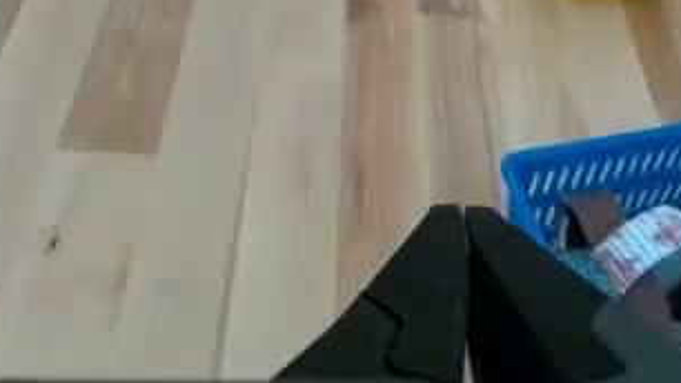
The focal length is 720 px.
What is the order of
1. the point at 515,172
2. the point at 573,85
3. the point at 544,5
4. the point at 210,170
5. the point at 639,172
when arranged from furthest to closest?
the point at 544,5, the point at 573,85, the point at 210,170, the point at 639,172, the point at 515,172

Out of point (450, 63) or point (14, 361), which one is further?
point (450, 63)

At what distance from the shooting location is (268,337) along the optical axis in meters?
0.30

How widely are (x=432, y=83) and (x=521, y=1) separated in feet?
0.32

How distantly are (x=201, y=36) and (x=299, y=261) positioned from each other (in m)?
0.15

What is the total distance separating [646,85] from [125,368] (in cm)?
30.8

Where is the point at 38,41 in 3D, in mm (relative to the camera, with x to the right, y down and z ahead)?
(-158, -80, 386)

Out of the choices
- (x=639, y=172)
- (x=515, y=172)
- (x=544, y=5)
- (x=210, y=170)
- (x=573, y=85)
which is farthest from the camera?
(x=544, y=5)

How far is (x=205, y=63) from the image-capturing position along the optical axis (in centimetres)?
38.6

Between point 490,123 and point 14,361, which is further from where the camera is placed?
point 490,123

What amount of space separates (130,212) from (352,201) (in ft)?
0.33

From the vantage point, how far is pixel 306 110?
373 millimetres

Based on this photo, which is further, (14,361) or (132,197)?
(132,197)

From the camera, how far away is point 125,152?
0.35 m

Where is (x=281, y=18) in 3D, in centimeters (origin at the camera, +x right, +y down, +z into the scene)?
(-3.3, -9.9, 40.9)

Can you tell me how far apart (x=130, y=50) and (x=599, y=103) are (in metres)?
0.26

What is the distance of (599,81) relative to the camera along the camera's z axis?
400 mm

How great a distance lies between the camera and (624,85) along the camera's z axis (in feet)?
1.31

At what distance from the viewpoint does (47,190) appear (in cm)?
33.6

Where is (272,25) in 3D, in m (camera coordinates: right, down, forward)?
(-0.038, -0.094, 0.406)

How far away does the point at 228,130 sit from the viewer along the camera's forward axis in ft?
1.19

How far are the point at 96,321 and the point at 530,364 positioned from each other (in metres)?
0.26

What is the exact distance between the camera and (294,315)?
0.31 metres
